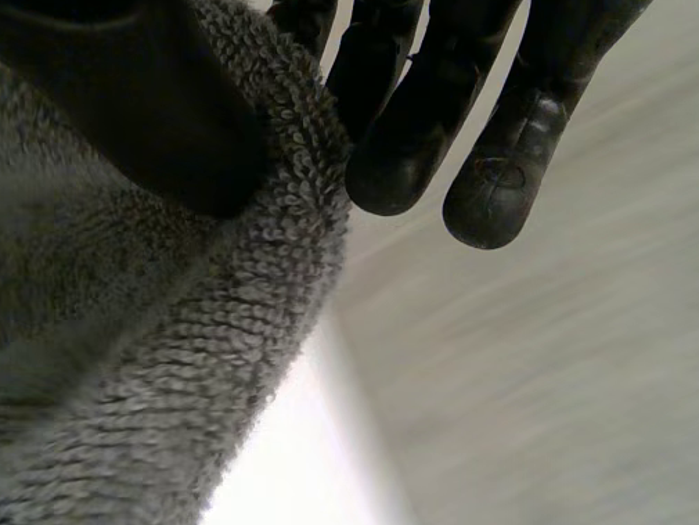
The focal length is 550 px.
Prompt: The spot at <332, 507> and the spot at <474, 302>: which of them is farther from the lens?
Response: The spot at <474, 302>

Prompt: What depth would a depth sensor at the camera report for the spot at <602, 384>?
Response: 536 mm

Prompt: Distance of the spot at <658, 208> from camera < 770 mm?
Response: Yes

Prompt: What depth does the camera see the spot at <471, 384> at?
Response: 590 mm

